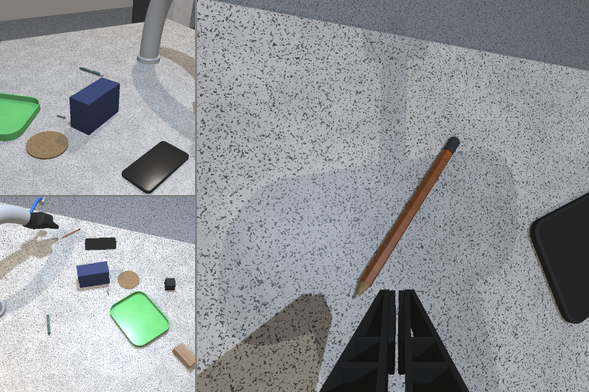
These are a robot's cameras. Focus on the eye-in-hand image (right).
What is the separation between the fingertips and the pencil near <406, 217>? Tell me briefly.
Close to 3.4 in.
